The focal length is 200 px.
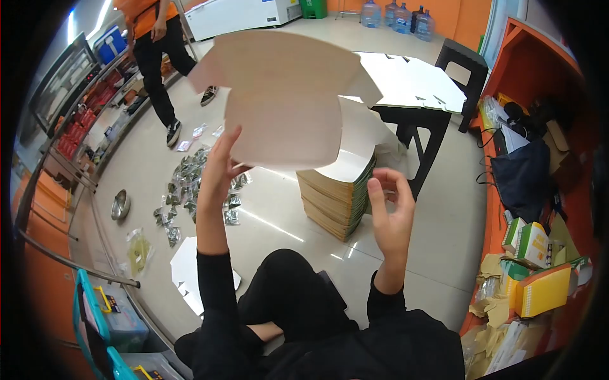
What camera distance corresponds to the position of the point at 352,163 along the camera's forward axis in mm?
392

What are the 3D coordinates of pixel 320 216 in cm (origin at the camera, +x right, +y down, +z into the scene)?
(3.9, 7.4, 62.0)

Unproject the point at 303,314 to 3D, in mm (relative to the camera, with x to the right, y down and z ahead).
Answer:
(-12, 340, 466)

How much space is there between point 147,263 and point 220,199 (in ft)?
2.839

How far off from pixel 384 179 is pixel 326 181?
0.176 metres

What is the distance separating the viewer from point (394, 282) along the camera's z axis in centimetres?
25.4

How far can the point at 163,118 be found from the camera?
1.027 meters

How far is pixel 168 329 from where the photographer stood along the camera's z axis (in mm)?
510

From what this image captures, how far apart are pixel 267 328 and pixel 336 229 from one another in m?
0.391

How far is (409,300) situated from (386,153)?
511 millimetres

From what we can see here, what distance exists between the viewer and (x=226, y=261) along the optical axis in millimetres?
326

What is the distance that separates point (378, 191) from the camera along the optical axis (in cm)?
23.4

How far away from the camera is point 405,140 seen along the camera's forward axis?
2.714 ft

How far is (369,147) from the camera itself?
1.342 ft

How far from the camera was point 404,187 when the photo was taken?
0.236 meters

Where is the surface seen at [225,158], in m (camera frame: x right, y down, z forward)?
(-0.124, -0.052, 0.271)
